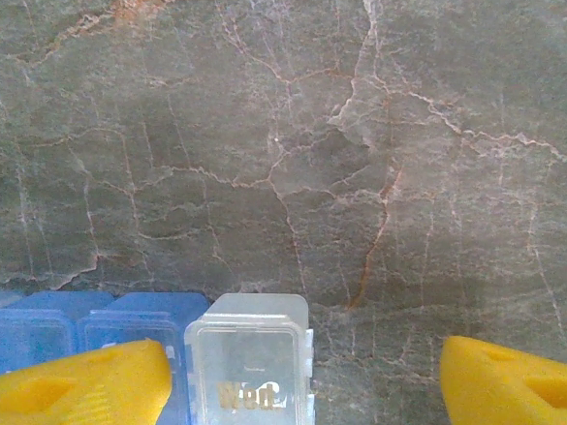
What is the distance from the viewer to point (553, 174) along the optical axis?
3.73 inches

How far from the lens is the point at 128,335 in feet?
0.305

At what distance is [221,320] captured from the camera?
3.43 inches

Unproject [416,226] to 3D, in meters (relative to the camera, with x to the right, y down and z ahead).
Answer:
(0.036, 0.004, 0.101)

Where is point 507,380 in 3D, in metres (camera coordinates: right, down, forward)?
(0.041, 0.031, 0.067)

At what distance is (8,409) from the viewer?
6.6 centimetres

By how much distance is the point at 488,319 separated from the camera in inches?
4.02

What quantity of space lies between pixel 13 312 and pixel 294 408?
75 mm

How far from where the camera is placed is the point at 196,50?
0.103m

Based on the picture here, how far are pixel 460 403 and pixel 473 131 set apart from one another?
0.066 meters

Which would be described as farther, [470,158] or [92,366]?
[470,158]

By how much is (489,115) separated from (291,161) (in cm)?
5.3

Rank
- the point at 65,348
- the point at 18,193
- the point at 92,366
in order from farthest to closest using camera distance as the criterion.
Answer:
the point at 18,193
the point at 65,348
the point at 92,366

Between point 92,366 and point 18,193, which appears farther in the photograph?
point 18,193

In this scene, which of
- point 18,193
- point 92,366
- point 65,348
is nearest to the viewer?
point 92,366

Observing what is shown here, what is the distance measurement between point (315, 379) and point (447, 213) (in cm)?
6.1

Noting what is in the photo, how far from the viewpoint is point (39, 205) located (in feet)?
0.381

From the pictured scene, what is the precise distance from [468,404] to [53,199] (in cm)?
12.2

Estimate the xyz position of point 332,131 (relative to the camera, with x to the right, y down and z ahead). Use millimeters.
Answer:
(13, -22, 101)

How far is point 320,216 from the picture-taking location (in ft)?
0.343

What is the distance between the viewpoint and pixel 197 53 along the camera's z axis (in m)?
0.103

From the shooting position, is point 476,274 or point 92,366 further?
point 476,274

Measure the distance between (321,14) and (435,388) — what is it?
10.8cm
